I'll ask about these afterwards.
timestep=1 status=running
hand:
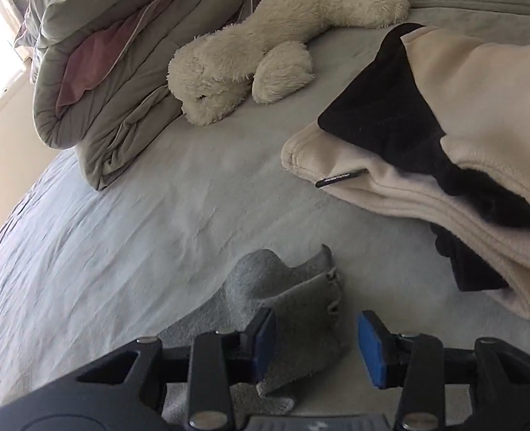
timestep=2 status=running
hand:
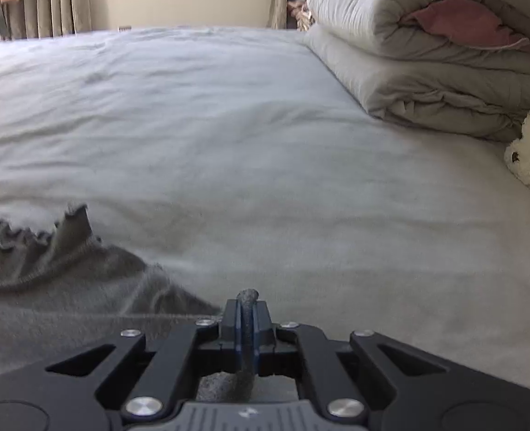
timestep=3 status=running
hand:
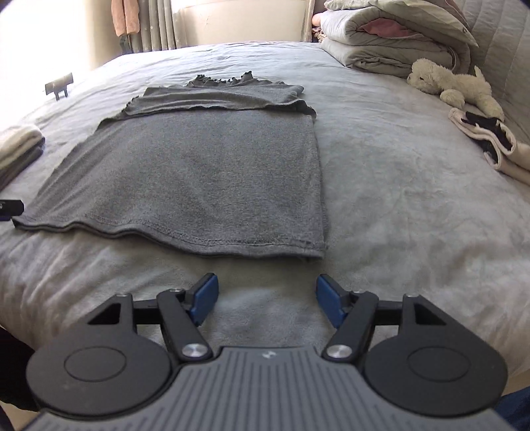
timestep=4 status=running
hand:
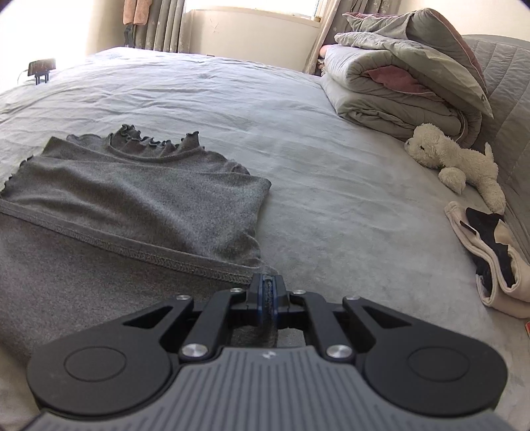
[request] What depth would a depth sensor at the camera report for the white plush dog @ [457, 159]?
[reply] 43.7cm
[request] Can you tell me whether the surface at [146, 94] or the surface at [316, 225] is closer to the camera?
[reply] the surface at [316, 225]
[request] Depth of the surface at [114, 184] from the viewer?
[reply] 20.6cm
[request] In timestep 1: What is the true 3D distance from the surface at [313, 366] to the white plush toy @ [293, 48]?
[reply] 35.1cm
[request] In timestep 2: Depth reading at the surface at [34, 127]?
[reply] 36.2cm
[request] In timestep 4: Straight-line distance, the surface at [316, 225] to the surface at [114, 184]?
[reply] 21.2cm
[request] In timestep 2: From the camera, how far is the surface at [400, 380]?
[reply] 6.3cm
